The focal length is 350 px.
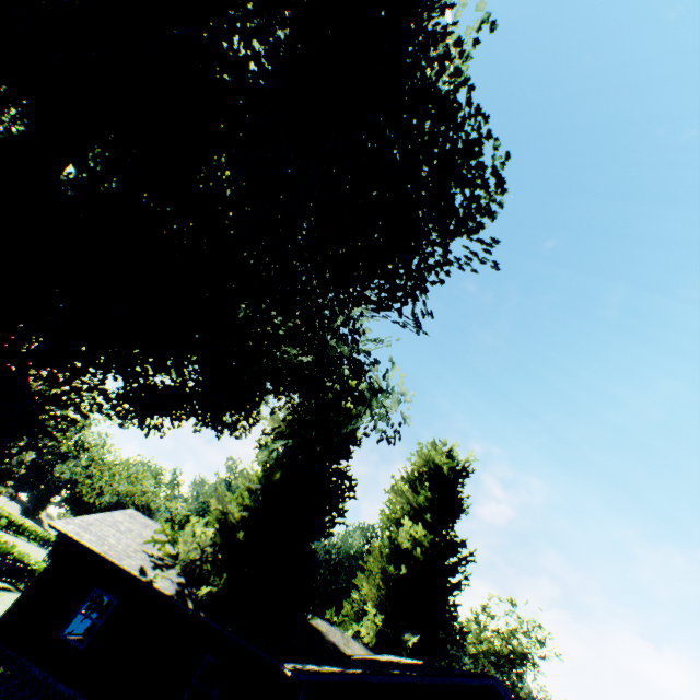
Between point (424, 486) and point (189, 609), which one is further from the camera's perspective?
point (424, 486)

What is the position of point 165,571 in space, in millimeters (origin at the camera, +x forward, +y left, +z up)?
(14555, 7664, -9210)

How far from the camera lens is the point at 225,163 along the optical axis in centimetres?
1753

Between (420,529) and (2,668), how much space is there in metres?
23.1

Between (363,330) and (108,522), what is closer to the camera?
(363,330)

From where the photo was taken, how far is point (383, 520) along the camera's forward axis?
96.2 ft

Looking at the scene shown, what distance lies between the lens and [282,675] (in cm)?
1340

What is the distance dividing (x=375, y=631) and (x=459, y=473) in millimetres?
16036

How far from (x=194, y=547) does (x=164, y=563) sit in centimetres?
124

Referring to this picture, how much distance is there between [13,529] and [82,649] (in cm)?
7482

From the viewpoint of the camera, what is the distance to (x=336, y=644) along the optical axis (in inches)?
657

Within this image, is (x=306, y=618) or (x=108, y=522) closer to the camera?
(x=108, y=522)

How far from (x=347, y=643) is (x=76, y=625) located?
14.2 meters

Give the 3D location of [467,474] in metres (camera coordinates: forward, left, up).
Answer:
(33.22, -11.16, -11.78)

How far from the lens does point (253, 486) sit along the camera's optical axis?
17.9 metres

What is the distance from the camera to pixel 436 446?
33.5 meters

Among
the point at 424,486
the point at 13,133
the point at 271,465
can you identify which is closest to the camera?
the point at 13,133

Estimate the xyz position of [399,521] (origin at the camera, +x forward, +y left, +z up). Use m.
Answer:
(30.00, -4.27, -14.67)

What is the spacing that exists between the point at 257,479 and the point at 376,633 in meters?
14.0

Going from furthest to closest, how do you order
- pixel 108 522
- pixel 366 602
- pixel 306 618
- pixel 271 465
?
pixel 366 602, pixel 271 465, pixel 306 618, pixel 108 522

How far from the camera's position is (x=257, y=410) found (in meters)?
19.2

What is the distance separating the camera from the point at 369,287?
12.4 meters

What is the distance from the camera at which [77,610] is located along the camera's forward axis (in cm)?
1302
